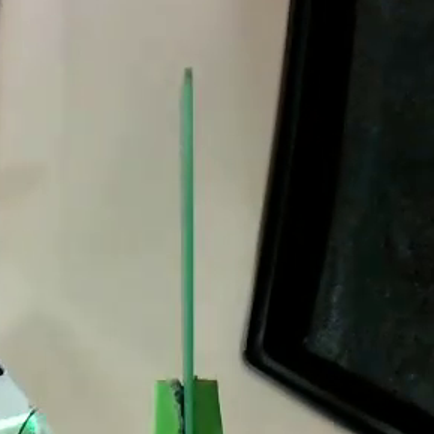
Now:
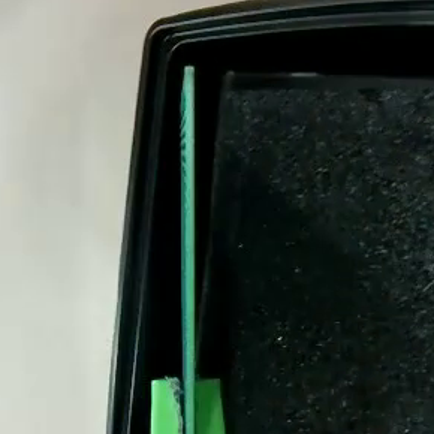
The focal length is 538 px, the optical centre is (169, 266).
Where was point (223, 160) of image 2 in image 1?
[358, 46]
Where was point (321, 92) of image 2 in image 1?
out of view
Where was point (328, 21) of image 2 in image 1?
out of view
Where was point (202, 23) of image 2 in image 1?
out of view
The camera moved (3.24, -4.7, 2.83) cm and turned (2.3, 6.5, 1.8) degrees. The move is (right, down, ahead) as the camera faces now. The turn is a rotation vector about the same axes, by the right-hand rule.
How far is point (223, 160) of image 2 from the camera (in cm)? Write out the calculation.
Match in image 1: (358, 46)
Lens distortion: too large to triangulate
Depth by eye ≈ 17.6 cm
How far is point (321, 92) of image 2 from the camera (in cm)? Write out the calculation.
Match in image 1: out of view, so can't triangulate
Depth by eye ≈ 14.6 cm
